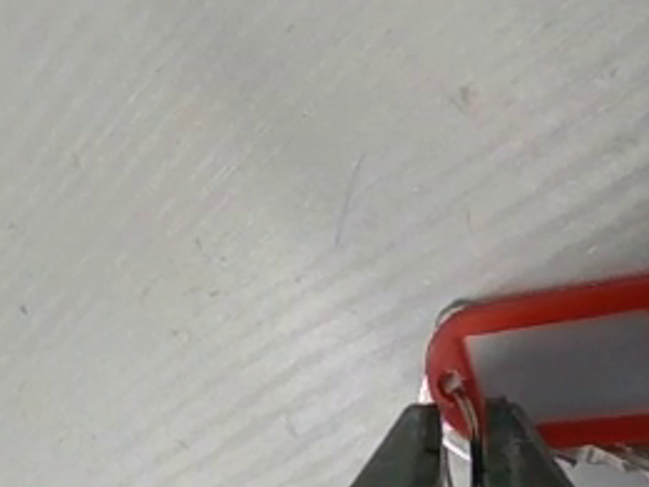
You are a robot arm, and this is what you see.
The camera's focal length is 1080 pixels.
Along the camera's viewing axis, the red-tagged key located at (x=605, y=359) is 14 cm out.
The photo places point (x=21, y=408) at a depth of 22 cm.
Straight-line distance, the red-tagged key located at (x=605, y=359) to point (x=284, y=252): 5 cm.
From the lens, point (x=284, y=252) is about 17 cm away.
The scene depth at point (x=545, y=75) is 14 cm.
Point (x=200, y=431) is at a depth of 19 cm.
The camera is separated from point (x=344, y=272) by 16 cm.
